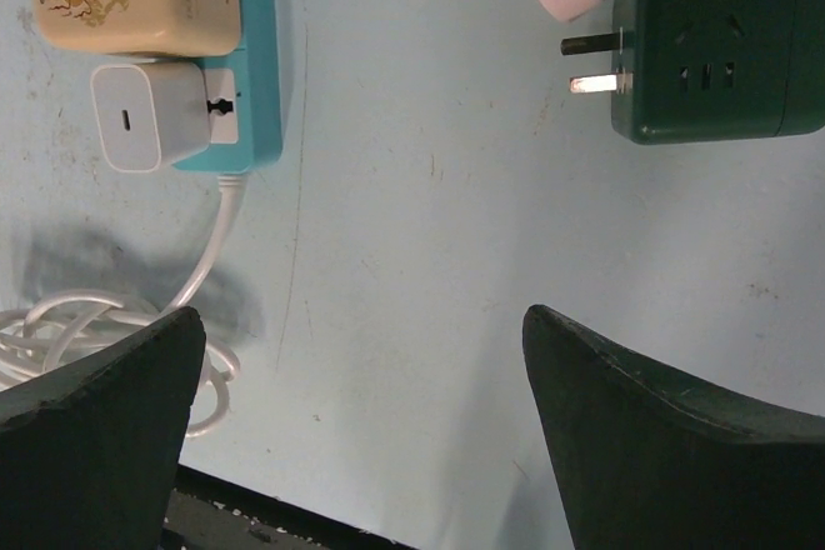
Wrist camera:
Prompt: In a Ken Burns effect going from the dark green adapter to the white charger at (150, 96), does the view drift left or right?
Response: Left.

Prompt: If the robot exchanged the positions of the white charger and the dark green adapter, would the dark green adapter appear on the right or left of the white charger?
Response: Left.

